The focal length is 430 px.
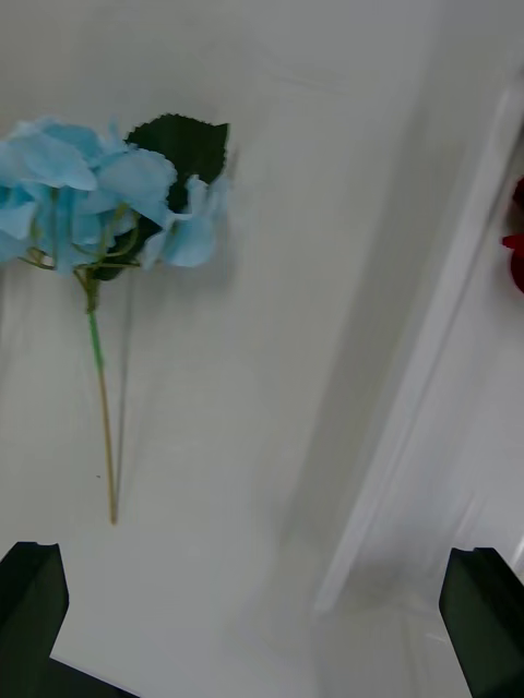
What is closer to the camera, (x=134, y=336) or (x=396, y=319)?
(x=396, y=319)

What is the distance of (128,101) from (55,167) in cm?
9.8

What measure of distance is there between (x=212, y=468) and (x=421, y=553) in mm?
155

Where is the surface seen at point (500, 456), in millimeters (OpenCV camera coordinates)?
(150, 65, 261)

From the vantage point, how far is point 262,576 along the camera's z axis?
326 mm

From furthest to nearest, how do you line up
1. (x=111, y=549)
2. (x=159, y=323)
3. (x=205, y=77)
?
(x=111, y=549) → (x=159, y=323) → (x=205, y=77)

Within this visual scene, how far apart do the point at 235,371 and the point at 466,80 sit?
20.9cm

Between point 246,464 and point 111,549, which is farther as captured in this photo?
point 111,549

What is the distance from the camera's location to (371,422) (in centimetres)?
27.7

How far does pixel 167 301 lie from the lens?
28.6cm

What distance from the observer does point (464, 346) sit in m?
0.25

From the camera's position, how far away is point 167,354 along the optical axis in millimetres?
296

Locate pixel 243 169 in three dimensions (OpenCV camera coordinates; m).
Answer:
(-0.007, -0.107, 0.254)

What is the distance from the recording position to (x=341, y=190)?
24.6 cm

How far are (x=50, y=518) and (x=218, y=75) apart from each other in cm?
35.4

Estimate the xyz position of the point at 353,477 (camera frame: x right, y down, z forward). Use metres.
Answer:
(0.066, 0.086, 0.290)

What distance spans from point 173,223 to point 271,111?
0.288 feet

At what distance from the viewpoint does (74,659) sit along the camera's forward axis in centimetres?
39.6

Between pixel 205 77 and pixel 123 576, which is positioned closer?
pixel 205 77

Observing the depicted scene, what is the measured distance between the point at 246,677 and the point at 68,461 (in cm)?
23.5

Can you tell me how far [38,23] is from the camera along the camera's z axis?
25.6cm

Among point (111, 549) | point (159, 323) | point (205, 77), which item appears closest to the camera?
point (205, 77)

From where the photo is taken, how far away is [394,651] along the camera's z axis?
31.7 cm
